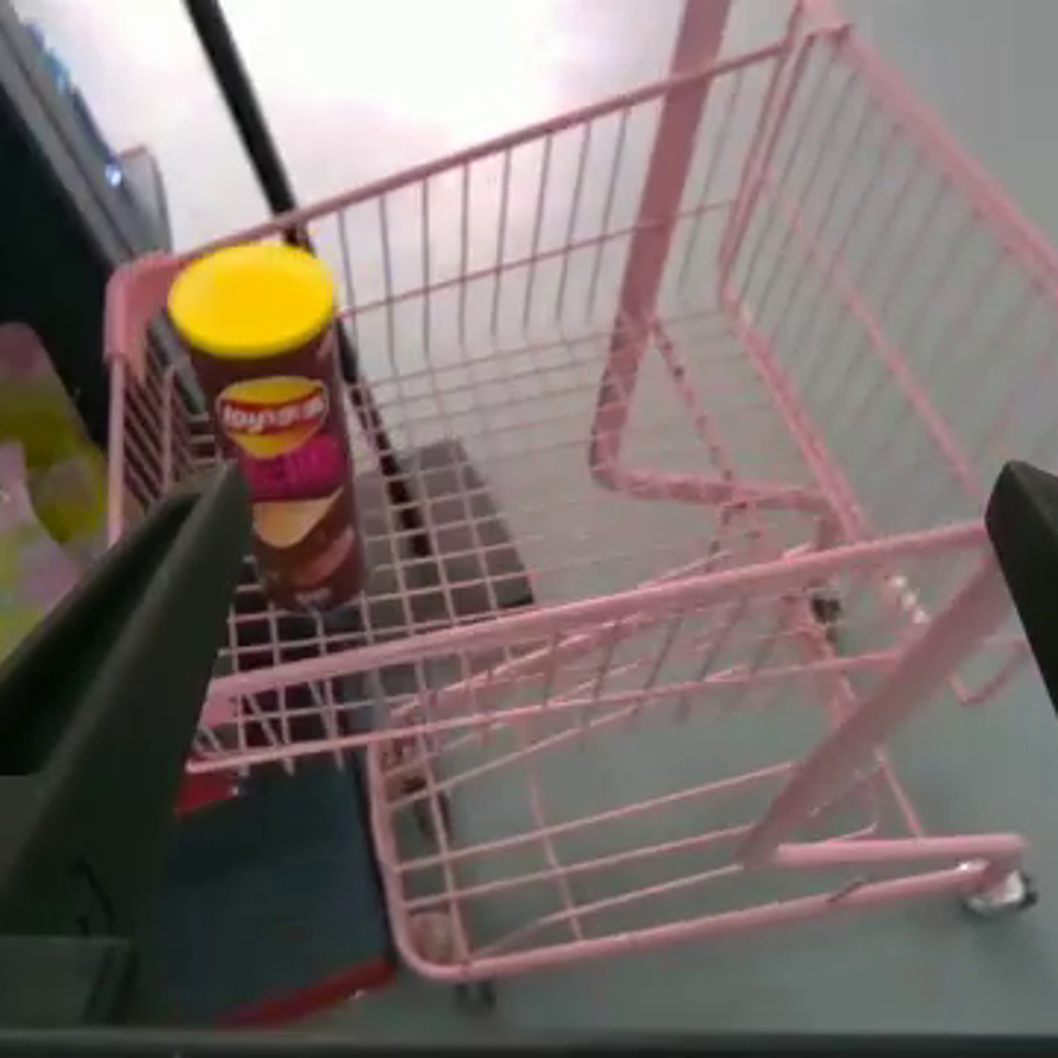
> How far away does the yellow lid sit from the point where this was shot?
41.1 cm
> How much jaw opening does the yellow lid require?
6.9 cm
